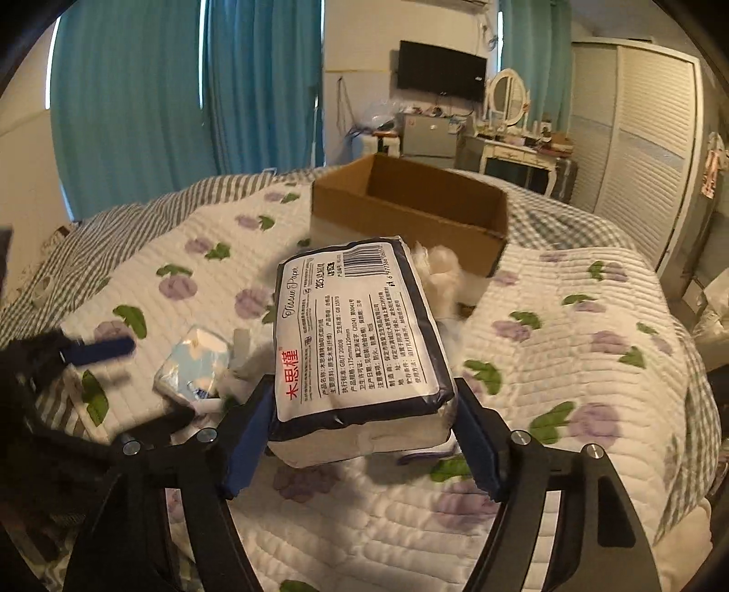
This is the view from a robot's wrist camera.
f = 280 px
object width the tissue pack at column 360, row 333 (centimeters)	6.7
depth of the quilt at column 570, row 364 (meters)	0.200
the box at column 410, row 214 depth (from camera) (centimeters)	25.8
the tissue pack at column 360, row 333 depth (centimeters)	11.0
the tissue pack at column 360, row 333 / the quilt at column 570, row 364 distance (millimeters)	212
